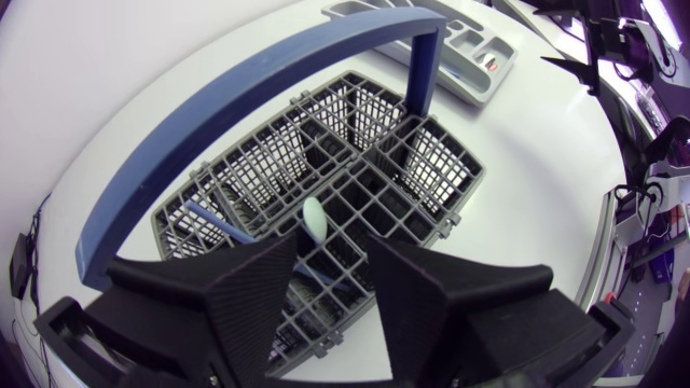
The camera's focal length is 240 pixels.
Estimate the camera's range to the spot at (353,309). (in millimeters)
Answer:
120 mm
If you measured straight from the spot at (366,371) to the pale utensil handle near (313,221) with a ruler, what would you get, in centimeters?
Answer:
18.6 cm
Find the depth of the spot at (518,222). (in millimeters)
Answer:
248 mm
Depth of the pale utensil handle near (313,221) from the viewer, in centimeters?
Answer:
13.1 cm
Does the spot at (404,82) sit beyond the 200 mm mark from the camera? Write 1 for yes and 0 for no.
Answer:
1
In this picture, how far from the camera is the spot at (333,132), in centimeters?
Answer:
17.3 cm
